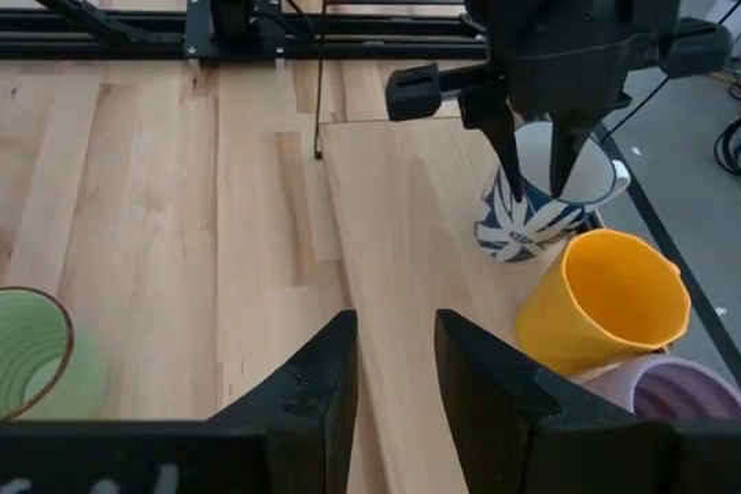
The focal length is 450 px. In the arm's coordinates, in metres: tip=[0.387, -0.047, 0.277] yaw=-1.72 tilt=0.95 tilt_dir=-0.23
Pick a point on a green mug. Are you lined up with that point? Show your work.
Green mug: pixel (13, 364)
Where the gripper would land, going straight down: (331, 478)
Error right in the image ≈ -0.238 m
Error up in the image ≈ 0.065 m
Image right, in the arm's axes = (cos(yaw), sin(yaw)) = (cos(-1.72), sin(-1.72)) = (-0.149, -0.989)
Image up, in the arm's axes = (-sin(yaw), cos(yaw)) = (0.989, -0.149)
Move = error right × image right + error up × image up = -0.238 × (-0.149, -0.989) + 0.065 × (0.989, -0.149) = (0.100, 0.226) m
New position = tip + move = (0.387, -0.047) + (0.100, 0.226) = (0.487, 0.179) m
Distance to move = √(0.100² + 0.226²) = 0.247 m
Lined up (within 0.02 m)? 0.247 ≥ 0.02, so no
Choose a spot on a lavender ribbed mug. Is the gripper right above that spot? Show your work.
Lavender ribbed mug: pixel (662, 386)
Where the gripper would land, going straight down: (331, 478)
Error right in the image ≈ 0.202 m
Error up in the image ≈ 0.040 m
Image right, in the arm's axes = (cos(yaw), sin(yaw)) = (cos(-1.72), sin(-1.72)) = (-0.149, -0.989)
Image up, in the arm's axes = (-sin(yaw), cos(yaw)) = (0.989, -0.149)
Move = error right × image right + error up × image up = 0.202 × (-0.149, -0.989) + 0.040 × (0.989, -0.149) = (0.009, -0.206) m
New position = tip + move = (0.387, -0.047) + (0.009, -0.206) = (0.396, -0.253) m
Distance to move = √(0.009² + (-0.206)²) = 0.206 m
Lined up (within 0.02 m)? 0.206 ≥ 0.02, so no
